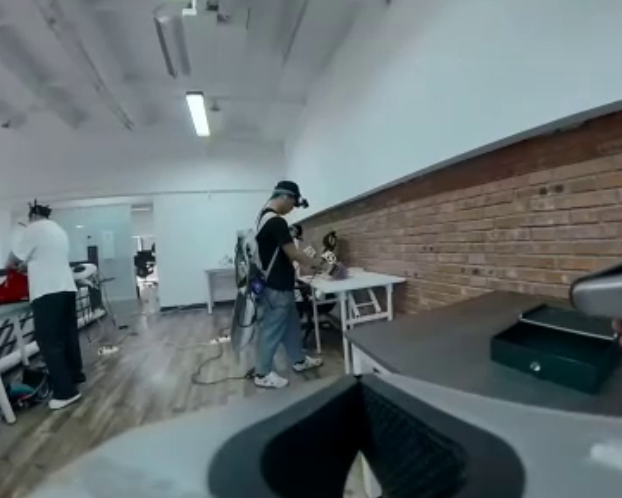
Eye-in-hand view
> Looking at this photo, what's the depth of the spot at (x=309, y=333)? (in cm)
I'd estimate 254.4 centimeters.
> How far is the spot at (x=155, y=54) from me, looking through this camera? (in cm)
About 231.1 centimeters.
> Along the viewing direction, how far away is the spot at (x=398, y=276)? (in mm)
1785 millimeters.
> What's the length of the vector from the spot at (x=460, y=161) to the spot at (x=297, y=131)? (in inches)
Estimated: 116.1 inches.
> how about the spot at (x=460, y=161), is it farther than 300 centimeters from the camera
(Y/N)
N
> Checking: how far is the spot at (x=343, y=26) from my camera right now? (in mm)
Looks like 1912 millimeters.
